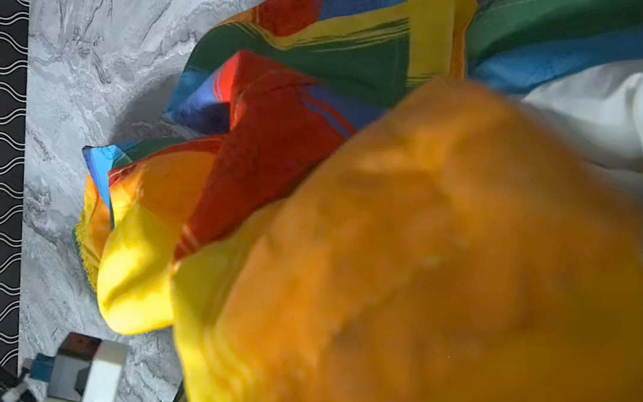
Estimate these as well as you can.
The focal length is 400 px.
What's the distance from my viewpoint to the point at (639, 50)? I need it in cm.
18.4 cm
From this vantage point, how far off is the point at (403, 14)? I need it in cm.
24.0 cm
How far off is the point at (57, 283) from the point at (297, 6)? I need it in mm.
491 mm
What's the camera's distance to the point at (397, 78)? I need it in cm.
24.5 cm
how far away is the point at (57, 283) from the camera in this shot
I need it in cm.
51.3 cm
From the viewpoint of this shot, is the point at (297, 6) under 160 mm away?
No
